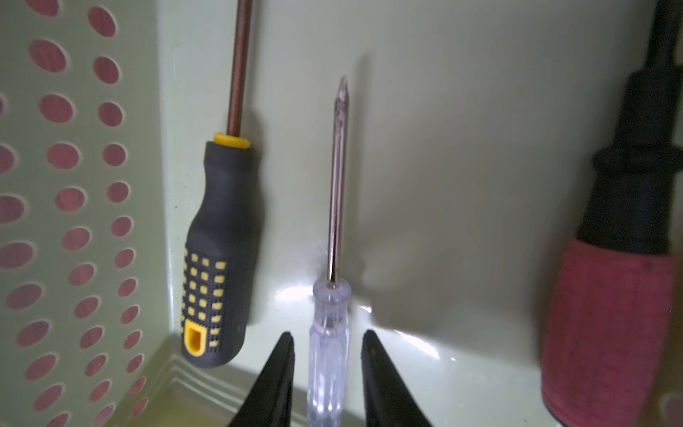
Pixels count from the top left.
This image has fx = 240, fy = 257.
Sweeping your eyes across this photo in one direction, from which side, left or right, should you start so that the pink handle seen at (610, 306) is seen before the black-and-yellow screwdriver seen at (219, 246)?
[A] right [B] left
=> A
Turned a quarter turn counterclockwise, would the pink handle seen at (610, 306) sit above the black-and-yellow screwdriver seen at (219, 246) in the picture?
[A] yes [B] no
=> A
Would it be correct to say the pink handle seen at (610, 306) sits farther from the lens than the black-and-yellow screwdriver seen at (219, 246)?
[A] no [B] yes
=> A
A list sorted from nearest to farthest from the camera puts the black-and-yellow screwdriver seen at (219, 246) before the pink handle seen at (610, 306). Is that order wrong or correct?
[A] wrong [B] correct
=> A
